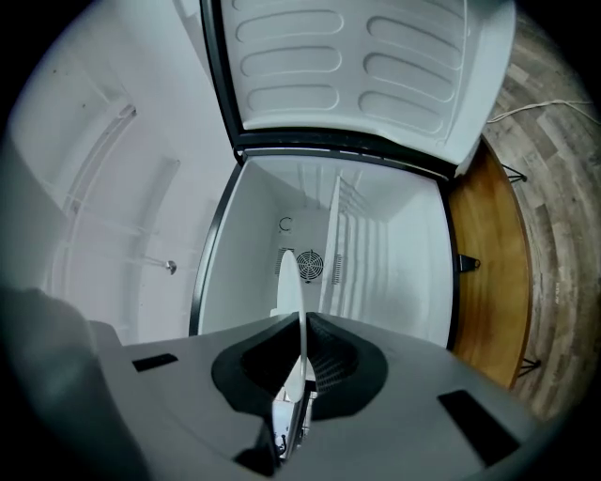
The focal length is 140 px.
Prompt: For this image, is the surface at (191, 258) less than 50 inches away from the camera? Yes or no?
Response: no

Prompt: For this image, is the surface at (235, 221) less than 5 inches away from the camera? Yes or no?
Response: no

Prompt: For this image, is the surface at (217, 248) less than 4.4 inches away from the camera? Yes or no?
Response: no

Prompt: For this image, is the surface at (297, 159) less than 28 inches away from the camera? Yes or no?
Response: yes

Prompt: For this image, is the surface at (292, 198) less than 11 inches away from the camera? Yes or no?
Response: no

